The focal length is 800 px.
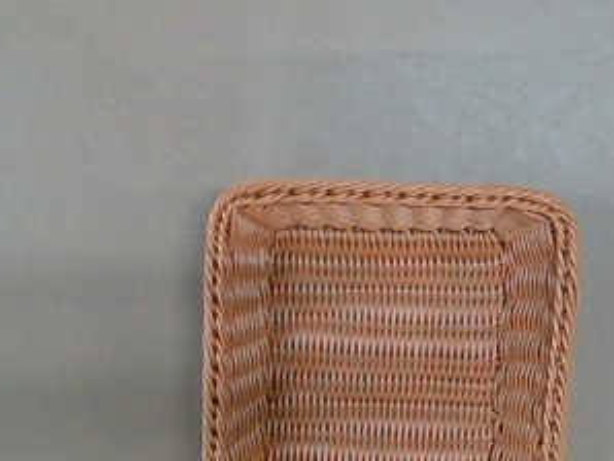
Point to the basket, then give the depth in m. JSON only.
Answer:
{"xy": [388, 422], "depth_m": 0.581}

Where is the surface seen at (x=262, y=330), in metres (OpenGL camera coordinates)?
(-0.031, -0.072, -0.576)

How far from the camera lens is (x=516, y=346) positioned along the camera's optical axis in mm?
555

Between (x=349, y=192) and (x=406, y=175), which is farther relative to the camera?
(x=406, y=175)

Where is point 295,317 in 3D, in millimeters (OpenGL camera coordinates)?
(-7, -64, -580)

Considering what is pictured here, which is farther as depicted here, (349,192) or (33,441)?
(33,441)

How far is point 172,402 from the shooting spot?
1.959 feet

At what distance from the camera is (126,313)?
0.596 m

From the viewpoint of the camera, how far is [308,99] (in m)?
0.574

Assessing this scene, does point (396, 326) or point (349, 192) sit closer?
point (349, 192)

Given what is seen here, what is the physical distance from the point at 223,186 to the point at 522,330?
236mm

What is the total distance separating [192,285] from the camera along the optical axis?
59.0 cm

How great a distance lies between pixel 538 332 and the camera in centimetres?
52.9

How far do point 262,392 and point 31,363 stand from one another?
0.574 ft

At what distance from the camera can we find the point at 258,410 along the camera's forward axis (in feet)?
1.894

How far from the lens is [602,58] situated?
55.3cm

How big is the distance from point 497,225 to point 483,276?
0.041m

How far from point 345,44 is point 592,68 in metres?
0.175
